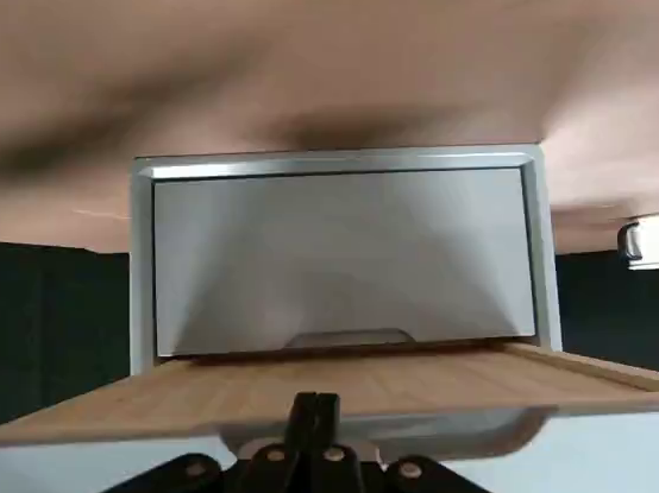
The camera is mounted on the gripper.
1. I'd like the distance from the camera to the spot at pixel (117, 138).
334 mm
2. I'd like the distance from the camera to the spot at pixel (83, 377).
888 mm
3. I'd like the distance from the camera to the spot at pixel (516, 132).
355 mm
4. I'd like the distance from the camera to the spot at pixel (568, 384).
209 mm
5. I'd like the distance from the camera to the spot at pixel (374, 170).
390 mm
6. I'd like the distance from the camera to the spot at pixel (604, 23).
220 mm
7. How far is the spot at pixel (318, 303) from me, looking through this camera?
377 mm
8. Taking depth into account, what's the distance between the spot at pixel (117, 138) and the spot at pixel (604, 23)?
306 mm
